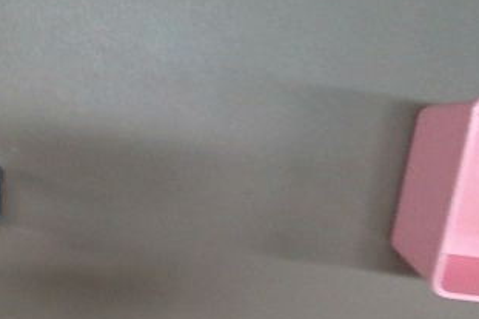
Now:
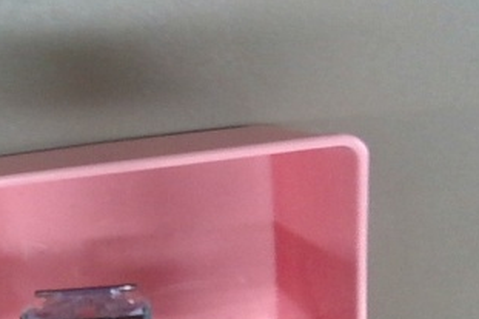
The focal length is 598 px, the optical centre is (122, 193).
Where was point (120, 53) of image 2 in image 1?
out of view
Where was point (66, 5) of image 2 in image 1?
out of view
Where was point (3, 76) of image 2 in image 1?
[463, 51]
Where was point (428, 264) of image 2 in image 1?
out of view
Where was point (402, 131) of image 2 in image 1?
out of view
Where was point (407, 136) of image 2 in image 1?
out of view
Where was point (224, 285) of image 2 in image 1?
out of view
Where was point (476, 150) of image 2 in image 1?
out of view
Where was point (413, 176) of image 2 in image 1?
out of view
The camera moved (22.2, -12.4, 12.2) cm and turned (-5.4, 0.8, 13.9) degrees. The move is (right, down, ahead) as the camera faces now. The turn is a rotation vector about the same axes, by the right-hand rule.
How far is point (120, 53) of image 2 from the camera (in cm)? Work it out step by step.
In image 1: out of view, so can't triangulate
Depth ≈ 23.8 cm
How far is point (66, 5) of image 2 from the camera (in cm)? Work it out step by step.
In image 1: out of view, so can't triangulate
Depth ≈ 23.1 cm
